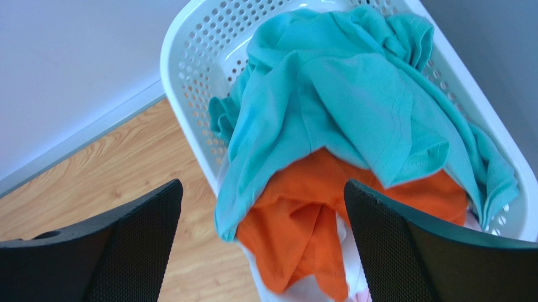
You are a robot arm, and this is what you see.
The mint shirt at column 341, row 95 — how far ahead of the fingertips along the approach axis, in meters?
roughly 0.086 m
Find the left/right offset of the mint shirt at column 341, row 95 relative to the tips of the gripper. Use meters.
0.060 m right
